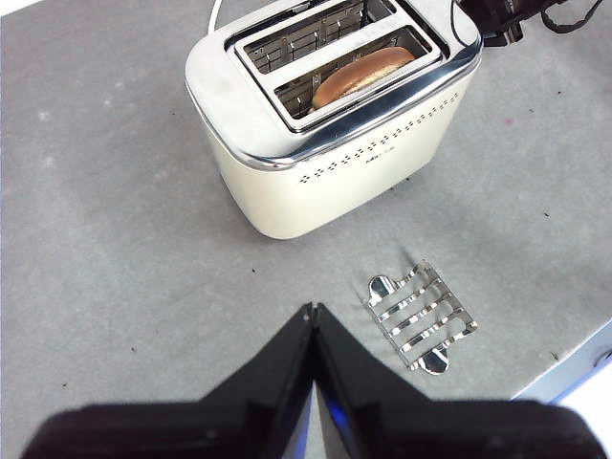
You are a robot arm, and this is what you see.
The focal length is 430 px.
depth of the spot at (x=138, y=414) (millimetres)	56
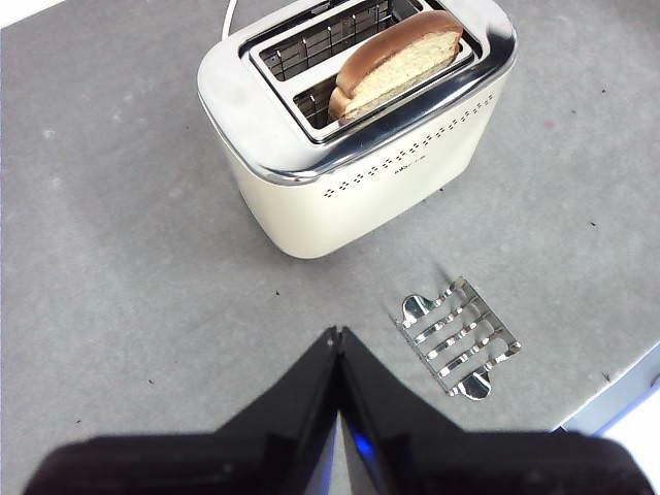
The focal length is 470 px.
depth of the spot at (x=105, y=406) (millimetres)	449
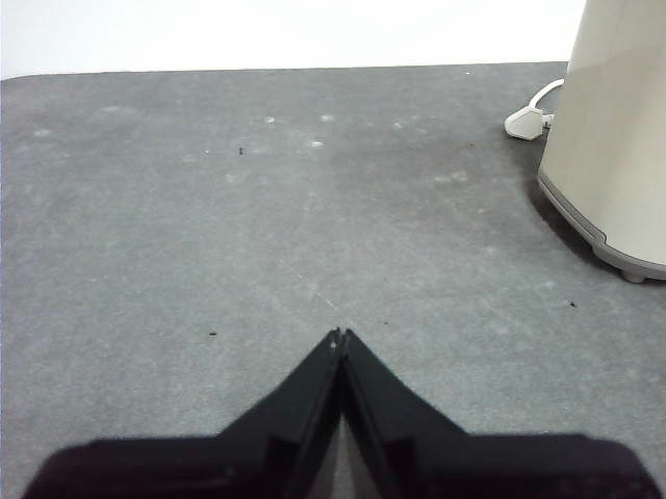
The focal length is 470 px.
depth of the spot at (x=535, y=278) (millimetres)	316
